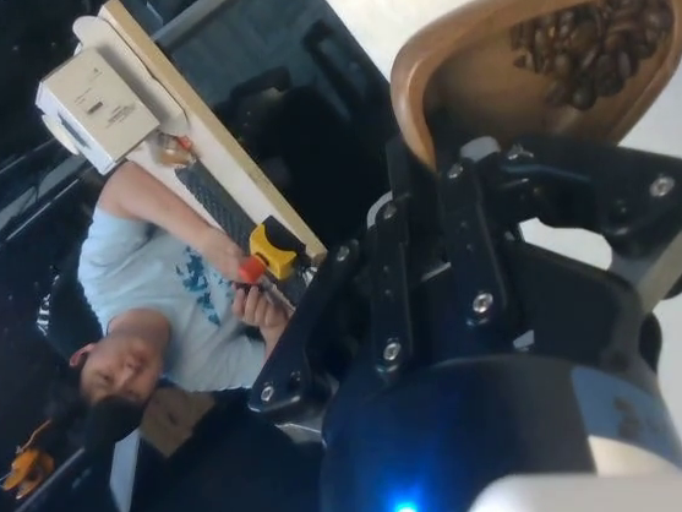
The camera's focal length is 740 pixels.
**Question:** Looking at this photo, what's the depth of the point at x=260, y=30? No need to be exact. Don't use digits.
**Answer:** Seven feet

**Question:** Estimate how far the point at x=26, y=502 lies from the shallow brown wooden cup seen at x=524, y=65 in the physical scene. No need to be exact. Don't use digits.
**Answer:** Fourteen feet

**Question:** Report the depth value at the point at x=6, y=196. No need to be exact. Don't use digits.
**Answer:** Eleven feet

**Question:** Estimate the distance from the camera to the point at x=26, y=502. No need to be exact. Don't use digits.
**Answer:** Thirteen feet

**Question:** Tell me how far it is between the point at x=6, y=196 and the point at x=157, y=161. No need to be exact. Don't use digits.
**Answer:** Nine feet

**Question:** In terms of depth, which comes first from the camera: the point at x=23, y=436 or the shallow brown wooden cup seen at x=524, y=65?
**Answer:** The shallow brown wooden cup seen at x=524, y=65

